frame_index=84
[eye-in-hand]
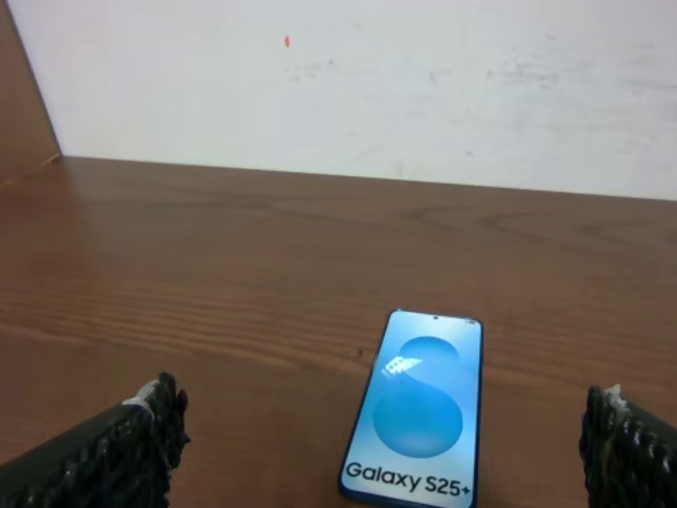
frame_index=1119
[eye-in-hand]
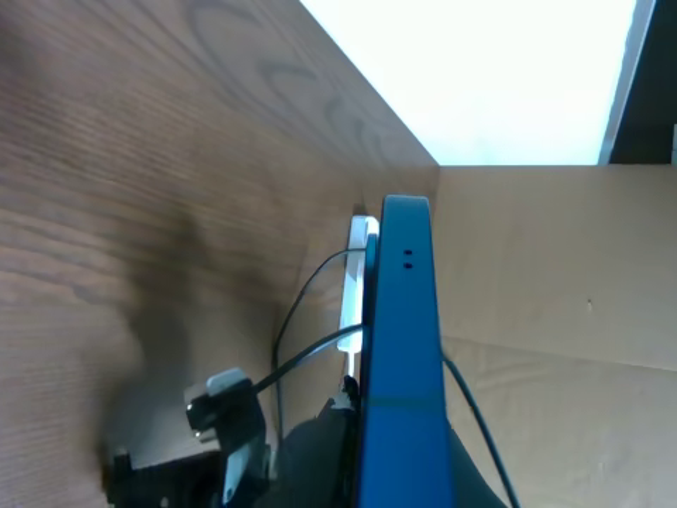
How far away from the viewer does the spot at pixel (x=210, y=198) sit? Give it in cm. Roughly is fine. 44 cm
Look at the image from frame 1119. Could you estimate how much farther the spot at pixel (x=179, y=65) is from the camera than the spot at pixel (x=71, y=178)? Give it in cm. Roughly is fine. 7 cm
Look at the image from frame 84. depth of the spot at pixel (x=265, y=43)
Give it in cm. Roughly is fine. 56 cm
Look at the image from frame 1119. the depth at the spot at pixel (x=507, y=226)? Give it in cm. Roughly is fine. 100 cm
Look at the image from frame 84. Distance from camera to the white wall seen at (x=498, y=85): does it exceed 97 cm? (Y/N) N
